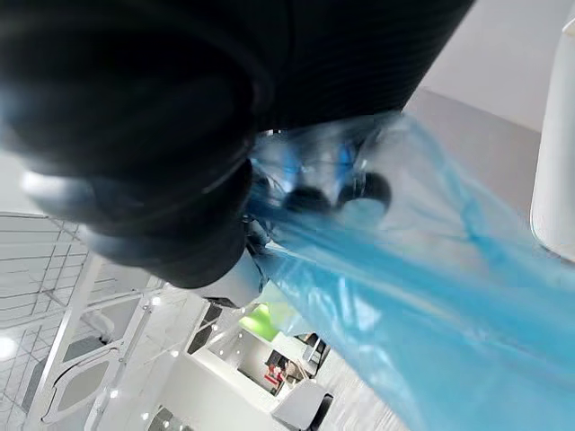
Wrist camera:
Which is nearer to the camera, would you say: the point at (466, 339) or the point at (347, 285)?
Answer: The point at (347, 285)
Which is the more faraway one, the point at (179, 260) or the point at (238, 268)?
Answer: The point at (238, 268)
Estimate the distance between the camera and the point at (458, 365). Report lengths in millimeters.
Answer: 137 mm
